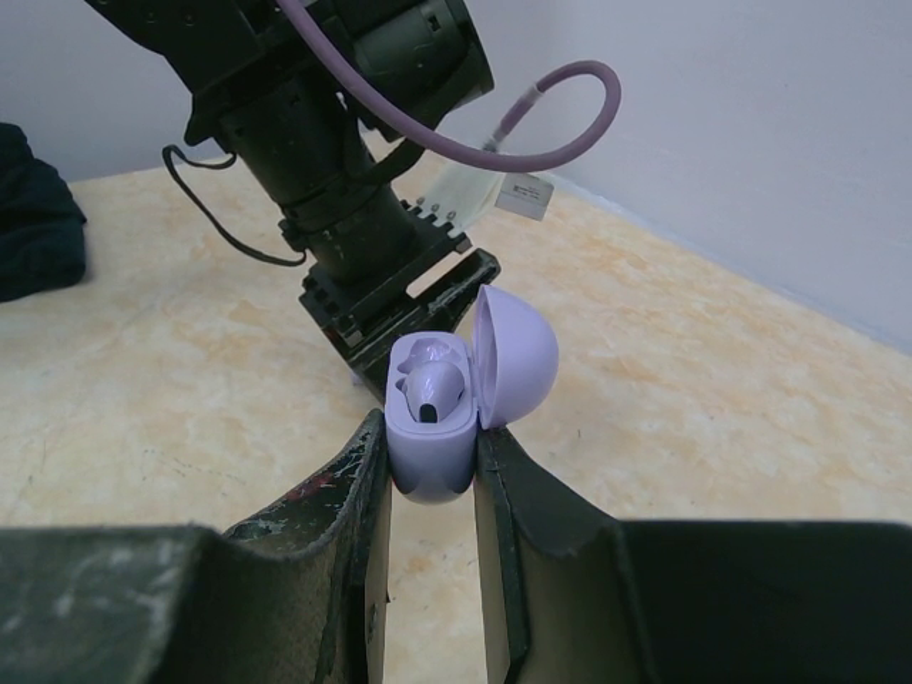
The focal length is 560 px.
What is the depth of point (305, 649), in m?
0.059
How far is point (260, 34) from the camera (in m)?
0.216
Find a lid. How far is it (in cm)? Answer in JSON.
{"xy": [515, 338], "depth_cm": 12.1}
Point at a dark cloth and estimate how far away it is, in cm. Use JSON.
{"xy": [43, 241], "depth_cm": 44.9}
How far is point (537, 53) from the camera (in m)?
0.718
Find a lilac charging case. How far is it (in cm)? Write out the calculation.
Pixel: (448, 388)
Edges: (390, 463), (527, 303)
Apparent span = √((527 − 390)² + (463 − 303)²) = 211 px
Real span ≈ 4.8 cm
Depth = focal length × real span / apparent span = 560 × 4.8 / 211 = 12.7 cm
